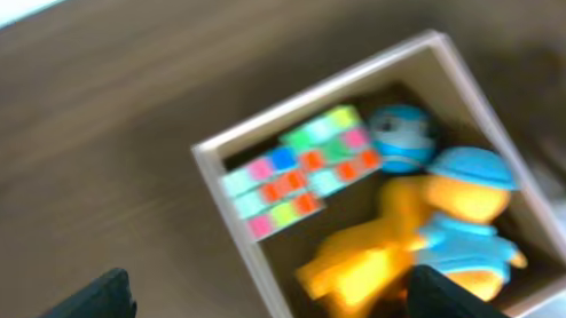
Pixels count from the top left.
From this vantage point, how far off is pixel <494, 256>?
9.5in
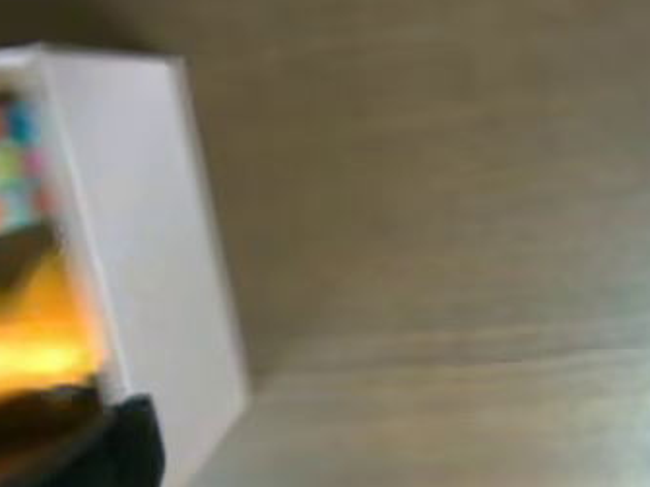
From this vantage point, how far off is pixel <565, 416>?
12.5in
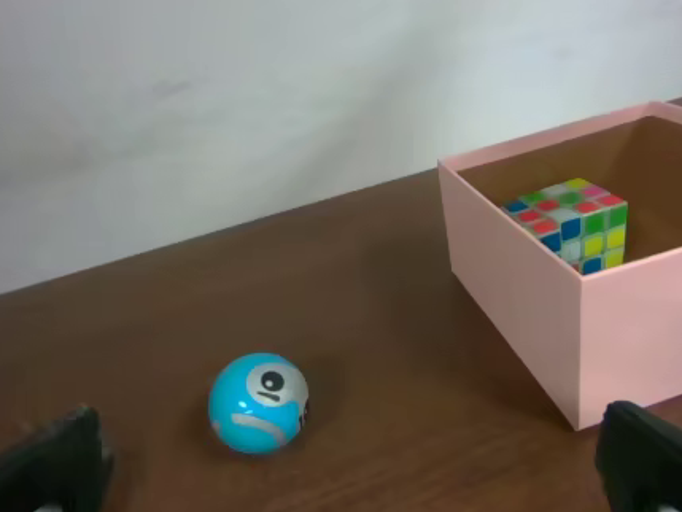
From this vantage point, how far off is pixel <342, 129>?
23.4in
